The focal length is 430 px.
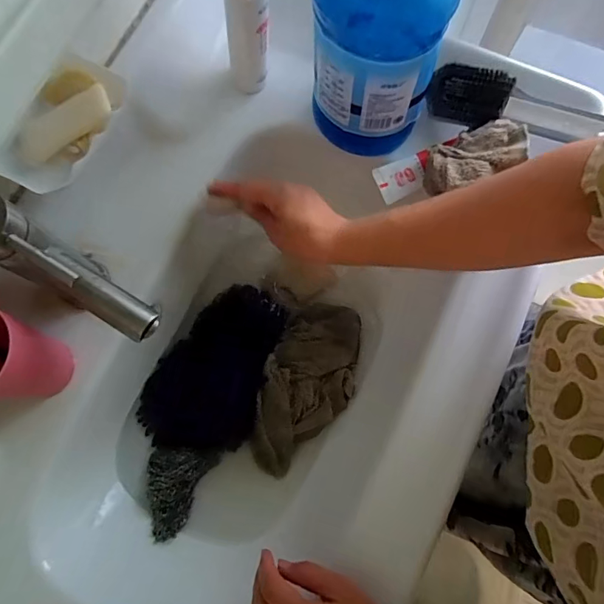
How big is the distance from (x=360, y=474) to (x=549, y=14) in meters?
0.58

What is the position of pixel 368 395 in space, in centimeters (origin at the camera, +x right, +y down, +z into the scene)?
(7.5, 10.8, 49.2)

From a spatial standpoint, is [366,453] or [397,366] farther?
[397,366]

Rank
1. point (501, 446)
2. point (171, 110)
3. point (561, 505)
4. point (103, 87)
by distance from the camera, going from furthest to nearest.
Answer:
point (171, 110) → point (501, 446) → point (103, 87) → point (561, 505)

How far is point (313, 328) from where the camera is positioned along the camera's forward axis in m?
0.51

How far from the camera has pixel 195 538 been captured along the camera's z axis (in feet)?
1.53

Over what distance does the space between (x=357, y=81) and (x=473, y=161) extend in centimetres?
13.5

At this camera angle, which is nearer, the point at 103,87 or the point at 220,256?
the point at 103,87

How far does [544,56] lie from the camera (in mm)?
586

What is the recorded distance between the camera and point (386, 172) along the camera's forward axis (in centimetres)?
48.4

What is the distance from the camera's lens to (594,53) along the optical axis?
561 millimetres

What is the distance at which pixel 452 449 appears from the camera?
0.44 metres

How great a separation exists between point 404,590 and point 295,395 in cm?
21.8

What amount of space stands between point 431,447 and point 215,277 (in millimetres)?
314

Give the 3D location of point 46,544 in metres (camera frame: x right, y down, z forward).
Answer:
(-0.249, 0.237, 0.400)

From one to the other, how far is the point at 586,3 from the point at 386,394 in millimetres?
497

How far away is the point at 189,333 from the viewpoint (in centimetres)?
52.4

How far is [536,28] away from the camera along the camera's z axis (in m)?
0.56

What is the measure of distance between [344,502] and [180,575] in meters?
0.19

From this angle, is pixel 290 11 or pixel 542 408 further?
pixel 290 11

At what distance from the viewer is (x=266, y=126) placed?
51.8 cm

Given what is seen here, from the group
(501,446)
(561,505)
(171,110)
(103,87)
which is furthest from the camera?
(171,110)

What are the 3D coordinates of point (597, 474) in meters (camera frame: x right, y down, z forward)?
(0.167, 0.098, 0.244)
